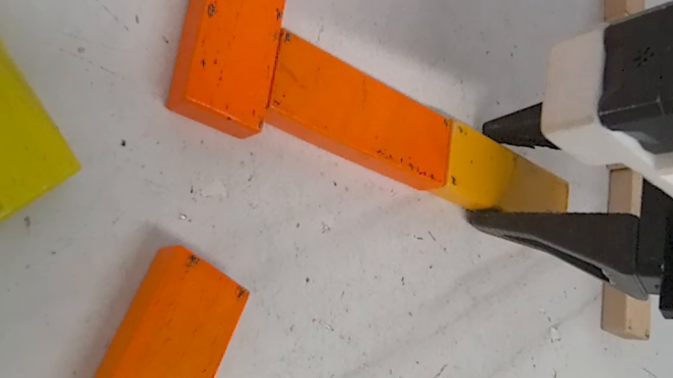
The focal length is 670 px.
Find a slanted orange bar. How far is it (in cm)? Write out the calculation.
Position in the image: (331, 104)
Edge pixels: (340, 156), (377, 81)
Apparent size = √((377 - 340)² + (156 - 81)²) = 84 px
Actual size ≈ 3.3 cm
Distance from the camera = focal length × actual size / apparent size = 670 × 3.3 / 84 = 26.3 cm
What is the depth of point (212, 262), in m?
0.216
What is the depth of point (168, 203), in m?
0.208
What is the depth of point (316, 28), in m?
0.255
